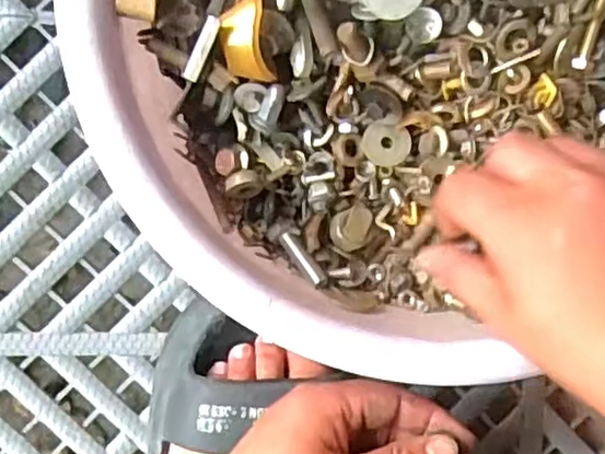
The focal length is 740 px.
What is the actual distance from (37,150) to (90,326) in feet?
0.378

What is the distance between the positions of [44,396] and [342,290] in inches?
8.39

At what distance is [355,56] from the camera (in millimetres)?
345

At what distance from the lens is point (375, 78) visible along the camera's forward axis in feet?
1.161

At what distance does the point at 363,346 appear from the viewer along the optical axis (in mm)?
351

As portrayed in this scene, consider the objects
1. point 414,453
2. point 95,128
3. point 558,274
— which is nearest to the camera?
point 558,274

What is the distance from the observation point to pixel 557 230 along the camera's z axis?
0.284 m

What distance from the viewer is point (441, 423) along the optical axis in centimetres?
37.6

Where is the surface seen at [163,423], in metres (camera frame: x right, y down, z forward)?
(-0.083, 0.117, 0.440)

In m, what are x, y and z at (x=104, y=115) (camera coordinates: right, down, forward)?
(-0.087, -0.049, 0.326)

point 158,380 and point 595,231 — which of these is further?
point 158,380

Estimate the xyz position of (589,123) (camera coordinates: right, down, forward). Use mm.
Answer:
(142, -52, 368)

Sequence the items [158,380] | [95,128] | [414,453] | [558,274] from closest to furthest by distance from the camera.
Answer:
[558,274] < [95,128] < [414,453] < [158,380]

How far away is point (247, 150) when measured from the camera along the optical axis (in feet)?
1.252

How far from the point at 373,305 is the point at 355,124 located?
0.094m

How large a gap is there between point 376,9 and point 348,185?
91 mm

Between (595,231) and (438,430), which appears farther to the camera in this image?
(438,430)

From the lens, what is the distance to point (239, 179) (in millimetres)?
376

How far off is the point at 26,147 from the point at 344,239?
8.23 inches

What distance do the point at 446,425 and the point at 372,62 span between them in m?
0.184

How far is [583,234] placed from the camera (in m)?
0.284

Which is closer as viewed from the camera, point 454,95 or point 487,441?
point 454,95

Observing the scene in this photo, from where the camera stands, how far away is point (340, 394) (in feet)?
1.196
